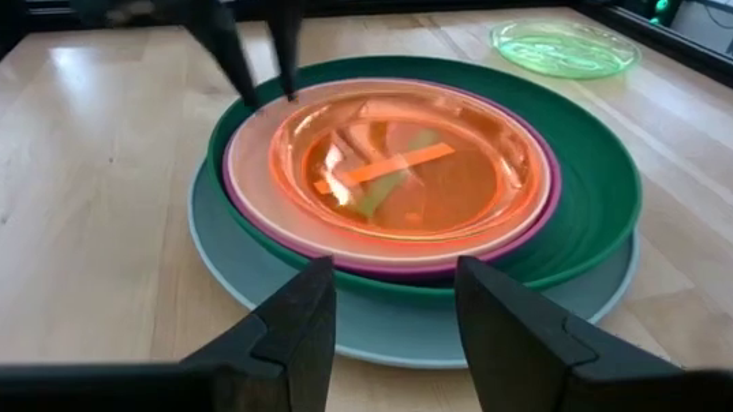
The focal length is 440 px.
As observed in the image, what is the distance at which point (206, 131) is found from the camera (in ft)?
1.150

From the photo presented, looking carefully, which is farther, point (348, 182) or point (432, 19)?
point (432, 19)

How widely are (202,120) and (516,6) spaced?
48.5 centimetres

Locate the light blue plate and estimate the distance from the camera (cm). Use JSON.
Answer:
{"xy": [380, 340], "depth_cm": 19.9}

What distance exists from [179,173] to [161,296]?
11.1cm

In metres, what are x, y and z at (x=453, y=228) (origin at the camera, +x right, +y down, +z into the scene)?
(0.046, 0.012, 0.233)

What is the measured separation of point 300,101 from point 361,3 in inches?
13.13

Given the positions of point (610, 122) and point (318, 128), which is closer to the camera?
point (318, 128)

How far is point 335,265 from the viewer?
0.646 ft

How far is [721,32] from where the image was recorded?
306.3 cm

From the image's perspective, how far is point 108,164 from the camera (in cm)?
31.1

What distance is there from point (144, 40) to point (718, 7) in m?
3.859

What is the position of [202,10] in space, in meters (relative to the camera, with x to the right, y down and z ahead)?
(-0.093, -0.111, 0.247)

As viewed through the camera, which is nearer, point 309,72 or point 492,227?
point 492,227

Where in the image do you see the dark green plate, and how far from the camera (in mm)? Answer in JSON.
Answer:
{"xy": [593, 182], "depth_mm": 274}

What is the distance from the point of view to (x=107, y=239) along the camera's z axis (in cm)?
25.3

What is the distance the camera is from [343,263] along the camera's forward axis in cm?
19.7

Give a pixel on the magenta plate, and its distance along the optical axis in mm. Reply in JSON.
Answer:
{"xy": [556, 187], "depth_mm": 244}

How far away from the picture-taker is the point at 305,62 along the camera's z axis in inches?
18.24

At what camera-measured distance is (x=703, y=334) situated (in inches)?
8.71
